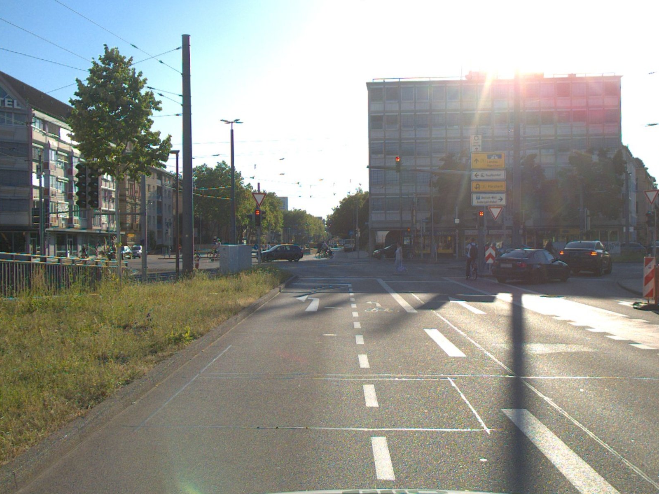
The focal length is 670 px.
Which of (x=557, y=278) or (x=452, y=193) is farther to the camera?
(x=452, y=193)

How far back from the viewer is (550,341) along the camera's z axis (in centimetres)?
1068

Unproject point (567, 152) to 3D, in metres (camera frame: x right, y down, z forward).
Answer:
(27.60, -10.46, 75.84)

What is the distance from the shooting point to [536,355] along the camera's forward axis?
943 cm

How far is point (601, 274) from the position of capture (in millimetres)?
31842

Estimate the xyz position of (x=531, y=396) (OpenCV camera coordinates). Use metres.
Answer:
(2.01, 1.42, 6.55)

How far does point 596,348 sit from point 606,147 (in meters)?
71.6

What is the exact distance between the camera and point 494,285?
2479 cm

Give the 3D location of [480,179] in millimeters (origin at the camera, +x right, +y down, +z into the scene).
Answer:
(8202, -3513, 35748)

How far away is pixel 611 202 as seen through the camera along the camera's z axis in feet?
222

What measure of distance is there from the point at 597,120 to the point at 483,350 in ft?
239

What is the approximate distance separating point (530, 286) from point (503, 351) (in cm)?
1579

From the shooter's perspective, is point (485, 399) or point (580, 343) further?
point (580, 343)

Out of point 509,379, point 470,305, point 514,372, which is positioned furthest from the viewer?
point 470,305

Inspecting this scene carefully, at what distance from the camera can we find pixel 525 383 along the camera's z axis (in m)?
7.35

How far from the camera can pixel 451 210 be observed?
72736 millimetres

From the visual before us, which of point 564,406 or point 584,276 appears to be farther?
point 584,276

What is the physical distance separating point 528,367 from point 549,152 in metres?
72.6

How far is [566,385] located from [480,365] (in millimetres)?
1306

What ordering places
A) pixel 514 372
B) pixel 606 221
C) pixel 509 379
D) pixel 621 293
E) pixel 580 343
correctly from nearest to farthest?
1. pixel 509 379
2. pixel 514 372
3. pixel 580 343
4. pixel 621 293
5. pixel 606 221

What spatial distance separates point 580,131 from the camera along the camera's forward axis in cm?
7569

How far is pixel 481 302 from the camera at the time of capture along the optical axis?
1781 centimetres

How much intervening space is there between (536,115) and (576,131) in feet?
16.4
